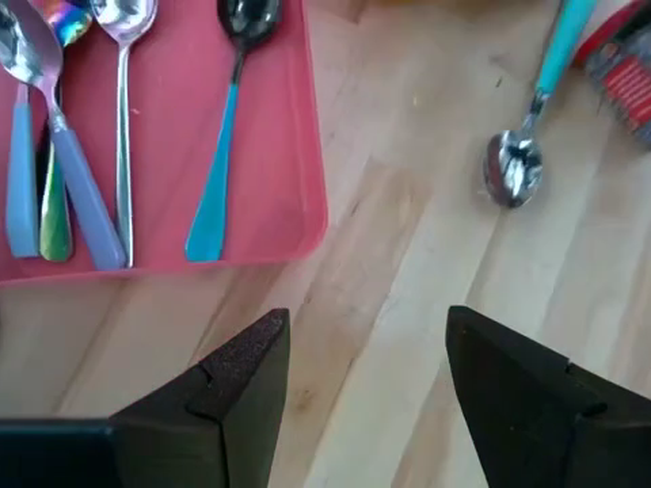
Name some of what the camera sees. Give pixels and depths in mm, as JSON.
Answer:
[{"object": "pink tray", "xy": [285, 204], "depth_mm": 265}]

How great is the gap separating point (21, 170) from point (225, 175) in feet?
0.371

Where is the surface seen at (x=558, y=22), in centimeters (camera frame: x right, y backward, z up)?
(15.5, -29.0, 14.8)

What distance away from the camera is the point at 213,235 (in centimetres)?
25.5

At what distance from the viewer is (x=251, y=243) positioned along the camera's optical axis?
0.854 feet

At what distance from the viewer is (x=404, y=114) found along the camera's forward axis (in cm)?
27.7

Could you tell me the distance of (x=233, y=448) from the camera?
63mm

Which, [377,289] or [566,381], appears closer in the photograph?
[566,381]

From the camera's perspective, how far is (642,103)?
25.7cm

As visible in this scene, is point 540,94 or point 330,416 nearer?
point 330,416

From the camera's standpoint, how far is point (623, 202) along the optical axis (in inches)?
10.69

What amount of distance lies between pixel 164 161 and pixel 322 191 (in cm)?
9.7

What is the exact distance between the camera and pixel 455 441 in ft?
0.808

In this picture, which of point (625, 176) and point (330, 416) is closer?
point (330, 416)

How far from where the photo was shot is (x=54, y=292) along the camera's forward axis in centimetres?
25.2

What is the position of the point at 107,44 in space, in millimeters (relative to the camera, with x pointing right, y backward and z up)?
(-137, -276, 126)

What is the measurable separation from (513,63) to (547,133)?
5.2 centimetres

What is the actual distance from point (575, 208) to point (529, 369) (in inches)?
9.33
